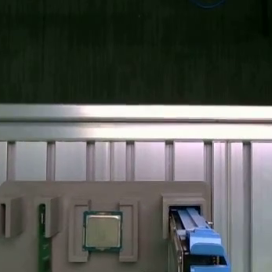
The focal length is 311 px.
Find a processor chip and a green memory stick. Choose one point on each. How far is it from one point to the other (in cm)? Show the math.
Processor chip: pixel (102, 231), depth ≈ 28.7 cm
Green memory stick: pixel (44, 262), depth ≈ 27.9 cm
Difference in the image plane ≈ 5.8 cm
Depth difference = 28.7 - 27.9 = 0.8 cm
Distance = sqrt(difference in the image plane^2 + depth difference^2) = sqrt(5.8^2 + 0.8^2) = 5.9 cm
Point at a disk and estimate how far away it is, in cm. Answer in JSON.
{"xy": [198, 262], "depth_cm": 16.1}
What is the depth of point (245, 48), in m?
1.156
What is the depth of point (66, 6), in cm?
113.1
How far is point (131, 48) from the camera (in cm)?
113.5
